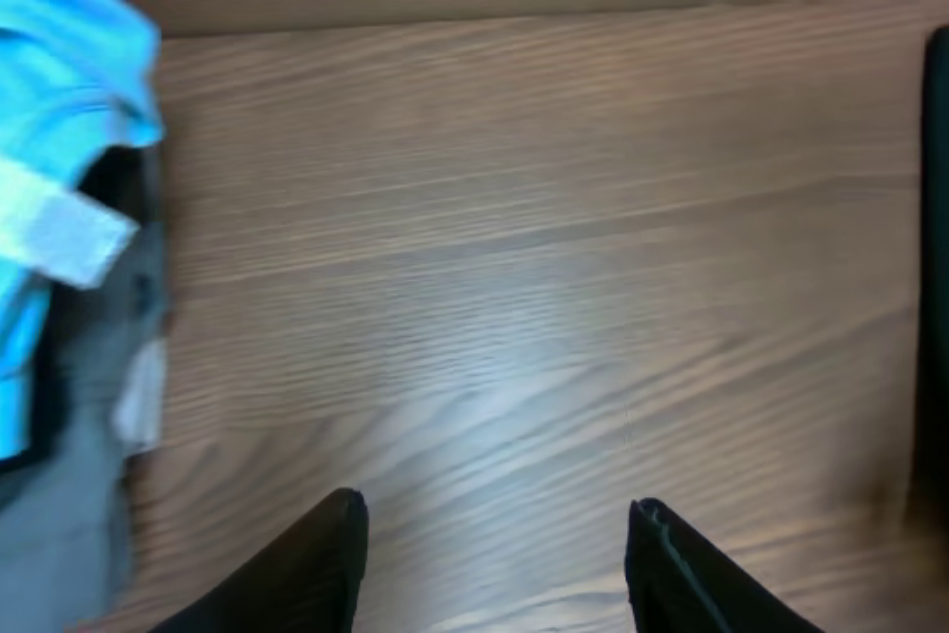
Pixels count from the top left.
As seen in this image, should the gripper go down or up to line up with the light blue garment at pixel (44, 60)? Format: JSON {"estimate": "up"}
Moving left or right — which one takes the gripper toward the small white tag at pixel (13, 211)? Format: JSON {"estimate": "left"}
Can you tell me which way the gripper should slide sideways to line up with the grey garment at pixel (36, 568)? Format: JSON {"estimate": "left"}
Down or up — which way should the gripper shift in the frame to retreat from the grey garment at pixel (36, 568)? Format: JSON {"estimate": "up"}
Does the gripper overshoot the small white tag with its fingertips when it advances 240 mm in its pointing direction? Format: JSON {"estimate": true}
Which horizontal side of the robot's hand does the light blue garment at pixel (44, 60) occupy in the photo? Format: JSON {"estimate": "left"}
